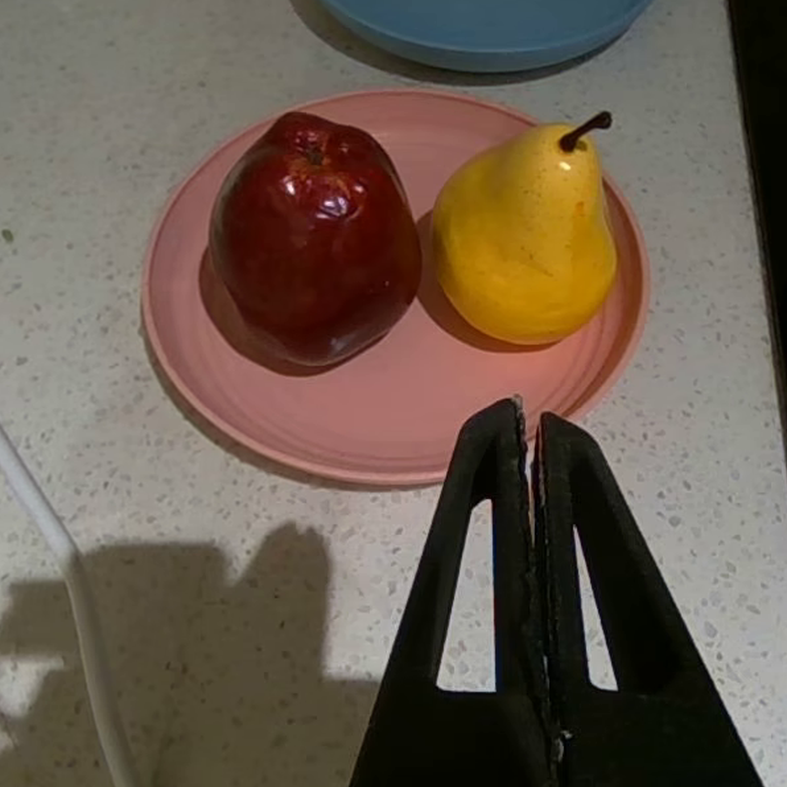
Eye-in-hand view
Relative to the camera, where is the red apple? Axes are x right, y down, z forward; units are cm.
(-3.9, -7.7, 27.4)
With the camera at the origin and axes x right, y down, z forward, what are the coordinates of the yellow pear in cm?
(3.0, -8.2, 29.3)
